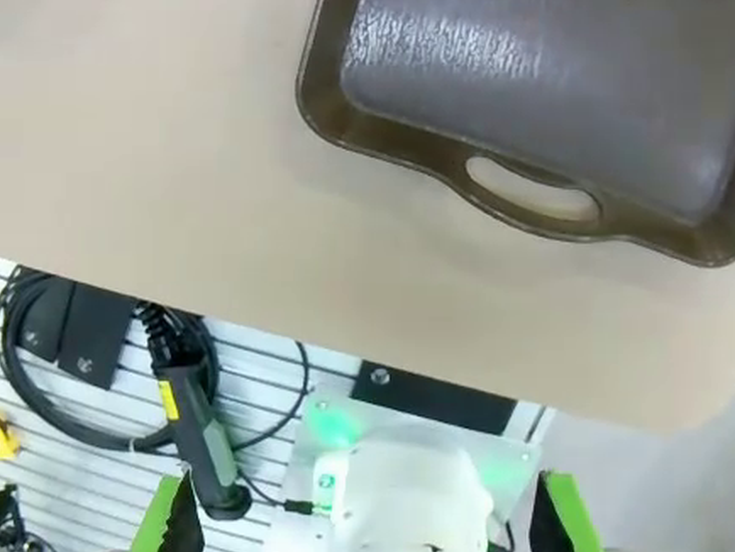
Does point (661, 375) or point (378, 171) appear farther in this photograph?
point (661, 375)

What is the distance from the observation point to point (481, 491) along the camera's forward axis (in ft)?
1.886

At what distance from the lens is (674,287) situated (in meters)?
0.370

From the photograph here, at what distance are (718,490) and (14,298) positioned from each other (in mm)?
1811

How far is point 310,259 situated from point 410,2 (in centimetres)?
16.2

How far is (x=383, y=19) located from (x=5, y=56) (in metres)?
0.237

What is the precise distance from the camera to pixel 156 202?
359mm

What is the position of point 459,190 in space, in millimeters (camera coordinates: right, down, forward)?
(50, -47, 328)

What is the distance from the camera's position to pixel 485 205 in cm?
32.4

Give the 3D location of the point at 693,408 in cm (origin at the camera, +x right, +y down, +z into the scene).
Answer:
(24.2, 9.4, 40.2)

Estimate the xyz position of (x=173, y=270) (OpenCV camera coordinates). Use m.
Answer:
(-0.122, -0.005, 0.374)

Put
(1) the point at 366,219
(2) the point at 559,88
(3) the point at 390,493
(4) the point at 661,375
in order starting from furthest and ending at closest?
(3) the point at 390,493 > (4) the point at 661,375 > (1) the point at 366,219 > (2) the point at 559,88

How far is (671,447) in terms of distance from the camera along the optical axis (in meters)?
1.472

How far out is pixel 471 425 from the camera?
57.1 cm

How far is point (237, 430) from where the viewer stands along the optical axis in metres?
0.594

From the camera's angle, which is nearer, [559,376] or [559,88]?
[559,88]

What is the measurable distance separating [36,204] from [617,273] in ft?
1.239

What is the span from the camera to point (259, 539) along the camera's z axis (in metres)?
0.633

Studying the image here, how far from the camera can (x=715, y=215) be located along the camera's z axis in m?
0.346

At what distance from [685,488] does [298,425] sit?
56.52 inches

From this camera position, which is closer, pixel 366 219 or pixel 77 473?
pixel 366 219

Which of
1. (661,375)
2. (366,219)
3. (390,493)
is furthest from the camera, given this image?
(390,493)

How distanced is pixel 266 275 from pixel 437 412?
263 millimetres
